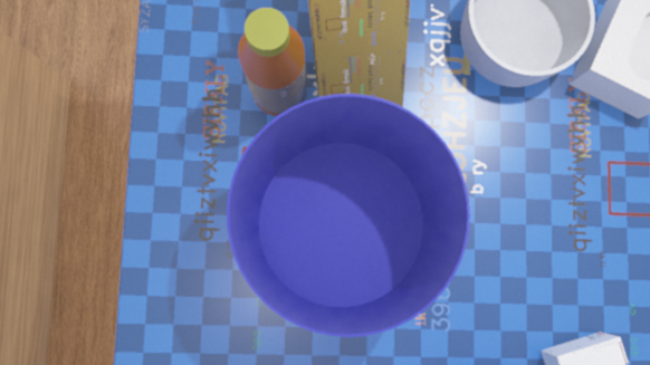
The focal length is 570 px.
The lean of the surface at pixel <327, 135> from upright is 6 degrees.
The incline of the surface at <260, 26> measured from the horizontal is 0 degrees.
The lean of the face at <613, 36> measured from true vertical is 89 degrees.
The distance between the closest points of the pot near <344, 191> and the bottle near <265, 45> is 0.028 meters.
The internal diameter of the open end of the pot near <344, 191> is 0.165 meters.
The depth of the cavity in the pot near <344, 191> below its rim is 0.120 meters.
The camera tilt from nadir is 8 degrees.
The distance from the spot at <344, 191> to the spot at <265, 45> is 0.171 meters.
